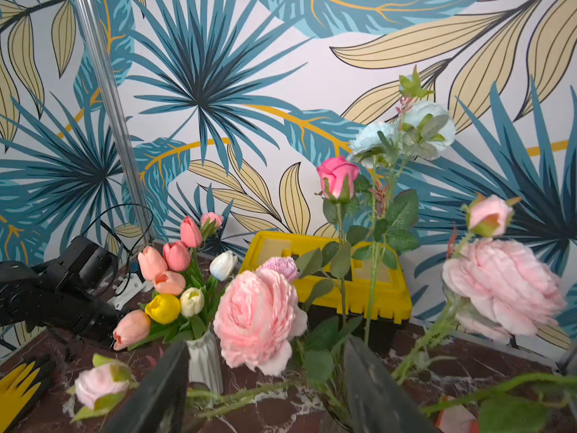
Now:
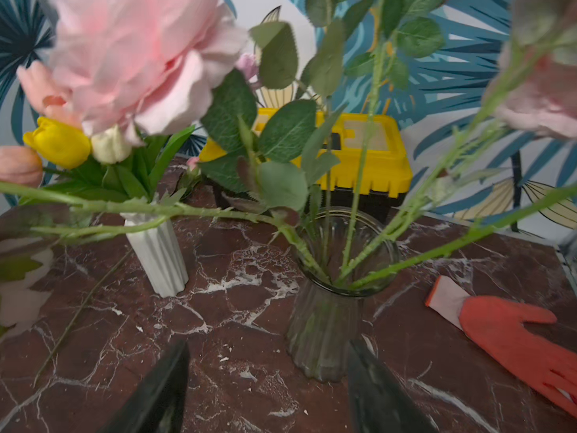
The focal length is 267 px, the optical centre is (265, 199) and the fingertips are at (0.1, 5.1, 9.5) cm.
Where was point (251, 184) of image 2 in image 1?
[299, 363]
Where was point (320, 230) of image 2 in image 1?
[340, 371]
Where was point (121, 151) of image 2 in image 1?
[198, 308]
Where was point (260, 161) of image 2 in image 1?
[305, 350]
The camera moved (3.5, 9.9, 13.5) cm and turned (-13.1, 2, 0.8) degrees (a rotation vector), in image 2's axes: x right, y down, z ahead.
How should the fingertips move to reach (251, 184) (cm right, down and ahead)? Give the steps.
Same point in image 1: (299, 363)
Lens distortion: small, but non-square pixels can throw off triangulation
Depth by eye: about 15.1 cm
Right of the camera = (x - centre x) * depth / focal length = (251 - 265) * 15.1 / 267 = -0.8 cm
Down from the camera = (y - centre y) * depth / focal length = (184 - 199) * 15.1 / 267 = -0.8 cm
Offset = (right, down, depth) - fingertips = (-0.8, -0.8, 15.1) - (0.1, 5.1, 9.5) = (-0.9, -5.9, 5.6) cm
Between the fingers? no
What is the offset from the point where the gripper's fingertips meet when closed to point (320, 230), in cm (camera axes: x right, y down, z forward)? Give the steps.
Same point in image 1: (340, 371)
Lens distortion: small, but non-square pixels can throw off triangulation
Depth by eye: about 27.5 cm
Right of the camera: about 5.7 cm
Down from the camera: about 3.0 cm
Offset = (right, down, depth) - fingertips = (5.7, 3.0, 27.5) - (0.1, 5.1, 9.5) = (5.6, -2.1, 18.0) cm
Between the fingers? no
